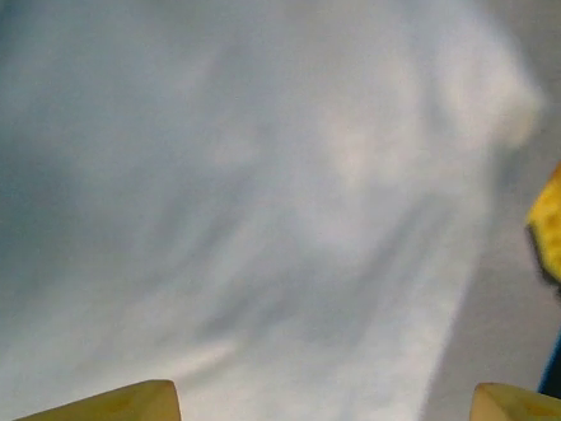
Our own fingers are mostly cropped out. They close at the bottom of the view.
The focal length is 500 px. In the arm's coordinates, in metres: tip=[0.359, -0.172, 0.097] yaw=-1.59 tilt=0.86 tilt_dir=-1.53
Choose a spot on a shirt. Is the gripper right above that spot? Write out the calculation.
Shirt: at (229, 204)
Spot straight below the gripper: (104, 263)
Offset right in the picture ≈ 0.046 m
Offset up in the picture ≈ 0.005 m
Picture right, in the arm's axes = (cos(yaw), sin(yaw)) = (cos(-1.59), sin(-1.59)) = (-0.019, -1.000)
Picture up, in the arm's axes = (-sin(yaw), cos(yaw)) = (1.000, -0.019)
Move = offset right * picture right + offset up * picture up = 0.046 * (-0.019, -1.000) + 0.005 * (1.000, -0.019) = (0.004, -0.046) m
Target = tip + move = (0.359, -0.172) + (0.004, -0.046) = (0.363, -0.218) m
Distance to move = sqrt(0.004^2 + (-0.046)^2) = 0.046 m
Lined up (within 0.02 m)? 0.046 >= 0.02, so no
